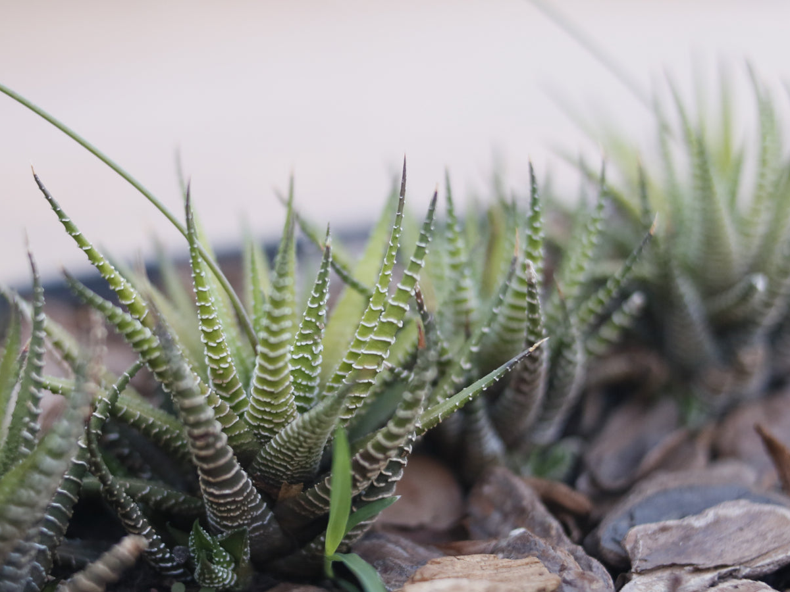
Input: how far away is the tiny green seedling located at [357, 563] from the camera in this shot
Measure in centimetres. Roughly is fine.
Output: 17 centimetres
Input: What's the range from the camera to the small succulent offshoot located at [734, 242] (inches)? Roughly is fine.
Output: 10 inches
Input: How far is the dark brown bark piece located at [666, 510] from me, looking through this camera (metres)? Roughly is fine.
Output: 0.22 metres
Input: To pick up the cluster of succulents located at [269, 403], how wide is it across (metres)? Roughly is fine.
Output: 0.09 metres
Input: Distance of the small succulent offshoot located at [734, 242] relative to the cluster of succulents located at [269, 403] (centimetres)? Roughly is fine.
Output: 15 centimetres
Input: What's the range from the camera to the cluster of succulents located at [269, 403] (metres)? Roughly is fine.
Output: 0.18 metres
